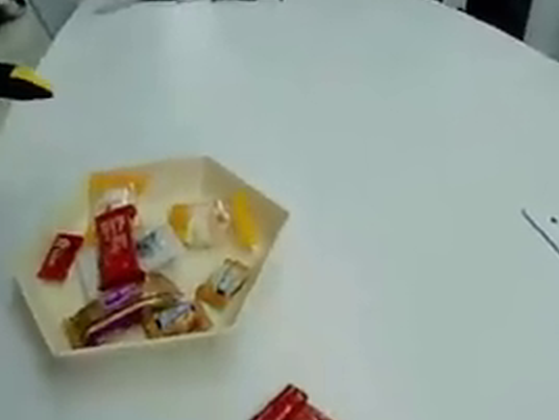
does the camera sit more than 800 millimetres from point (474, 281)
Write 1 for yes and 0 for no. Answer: 0
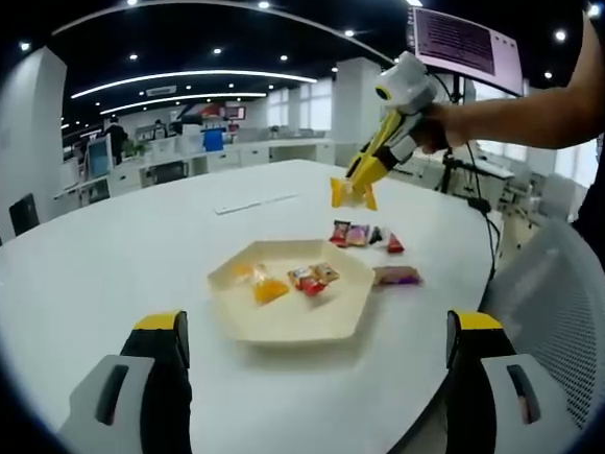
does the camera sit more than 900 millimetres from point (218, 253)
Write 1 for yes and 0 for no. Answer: 0
